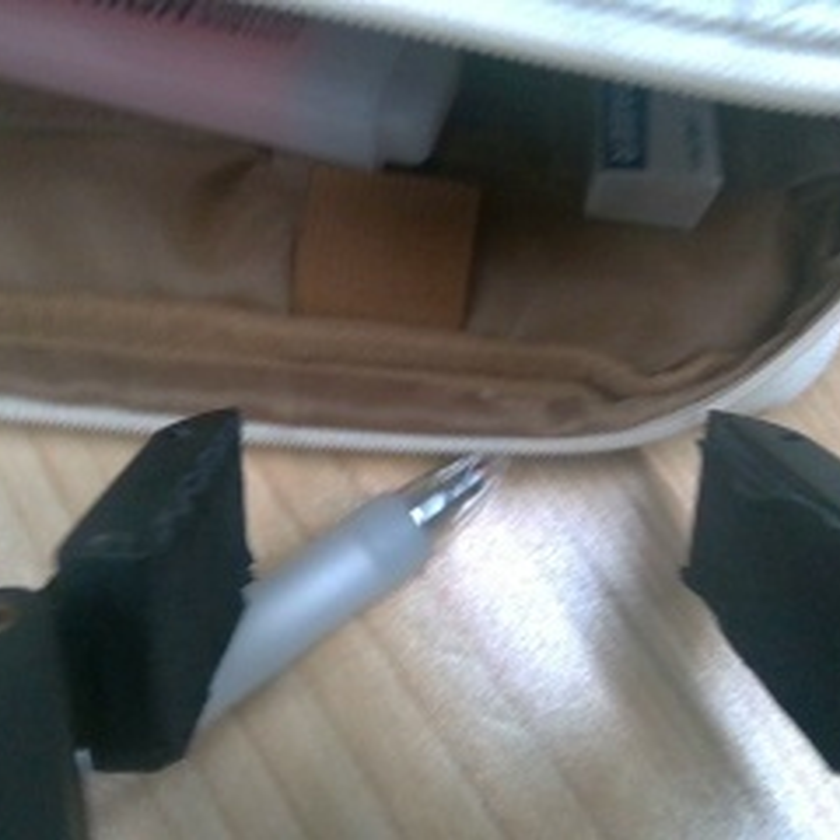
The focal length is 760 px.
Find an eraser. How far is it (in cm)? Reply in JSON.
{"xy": [652, 145], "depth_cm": 11.7}
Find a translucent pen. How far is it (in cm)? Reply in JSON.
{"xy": [341, 572], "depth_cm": 9.8}
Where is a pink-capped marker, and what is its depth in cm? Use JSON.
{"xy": [194, 71], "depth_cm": 11.0}
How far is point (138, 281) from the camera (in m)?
0.118
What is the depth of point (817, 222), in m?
0.123
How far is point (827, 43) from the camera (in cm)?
6.0
